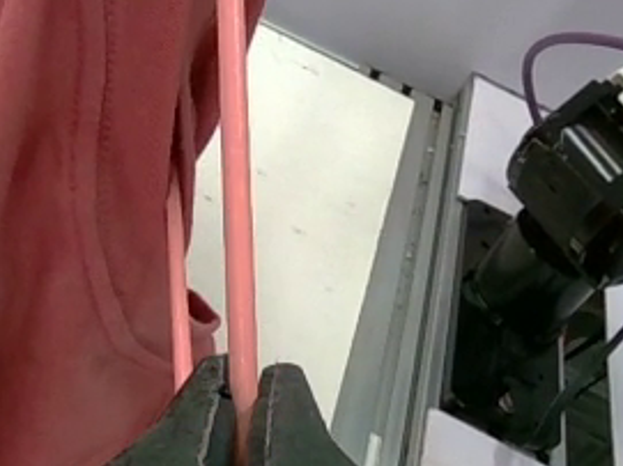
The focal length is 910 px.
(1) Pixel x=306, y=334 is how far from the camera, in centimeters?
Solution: 48.4 centimeters.
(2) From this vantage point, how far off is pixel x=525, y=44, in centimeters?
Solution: 76.3 centimeters.
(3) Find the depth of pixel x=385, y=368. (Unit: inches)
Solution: 19.4 inches.
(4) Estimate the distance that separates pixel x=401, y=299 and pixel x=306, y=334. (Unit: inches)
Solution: 3.2 inches.
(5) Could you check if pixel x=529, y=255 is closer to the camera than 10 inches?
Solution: No.
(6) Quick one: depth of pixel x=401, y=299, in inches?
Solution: 21.3 inches.
